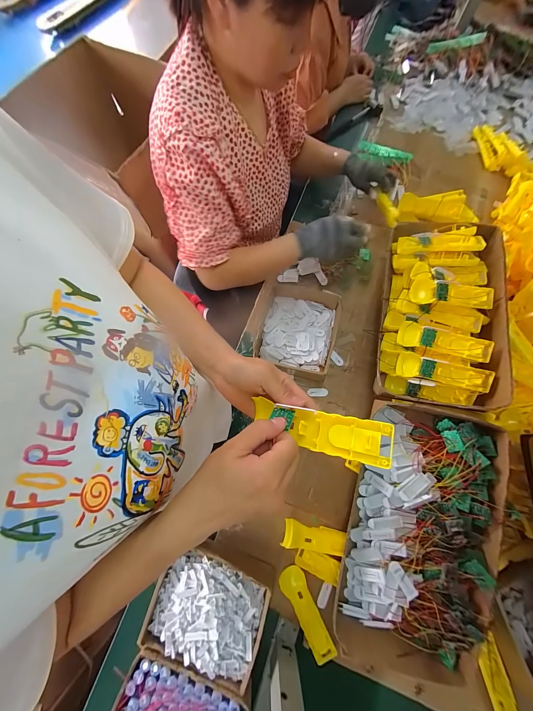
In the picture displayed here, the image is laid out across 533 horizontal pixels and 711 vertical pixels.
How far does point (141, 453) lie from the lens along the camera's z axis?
0.215 metres

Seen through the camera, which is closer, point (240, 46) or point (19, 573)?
point (19, 573)

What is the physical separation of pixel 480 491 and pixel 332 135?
1.075 metres

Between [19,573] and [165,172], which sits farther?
[165,172]

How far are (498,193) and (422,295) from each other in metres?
0.610

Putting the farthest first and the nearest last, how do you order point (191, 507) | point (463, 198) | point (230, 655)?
point (463, 198)
point (230, 655)
point (191, 507)

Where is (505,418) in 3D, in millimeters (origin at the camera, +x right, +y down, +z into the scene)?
(488, 129, 515)

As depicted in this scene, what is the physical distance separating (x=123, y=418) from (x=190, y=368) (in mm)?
91

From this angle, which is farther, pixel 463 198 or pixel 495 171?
pixel 495 171

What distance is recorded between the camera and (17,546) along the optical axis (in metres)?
0.147

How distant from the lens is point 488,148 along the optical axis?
31.12 inches

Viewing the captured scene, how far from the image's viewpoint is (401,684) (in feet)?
1.541

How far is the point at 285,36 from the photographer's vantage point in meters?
0.359

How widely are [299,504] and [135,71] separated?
151.8 cm

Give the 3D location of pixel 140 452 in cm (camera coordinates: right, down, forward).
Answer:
(-10.7, 8.2, 21.4)

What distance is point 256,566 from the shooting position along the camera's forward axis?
51.4cm

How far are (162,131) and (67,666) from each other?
1.350 metres

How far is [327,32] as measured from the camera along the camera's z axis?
65.4cm

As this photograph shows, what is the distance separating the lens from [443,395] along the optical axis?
507 mm

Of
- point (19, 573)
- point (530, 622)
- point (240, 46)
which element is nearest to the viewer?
point (19, 573)

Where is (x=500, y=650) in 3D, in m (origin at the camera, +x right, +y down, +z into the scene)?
(0.422, 0.531, 0.453)

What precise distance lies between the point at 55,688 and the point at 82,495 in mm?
1029

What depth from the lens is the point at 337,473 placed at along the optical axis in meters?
0.555
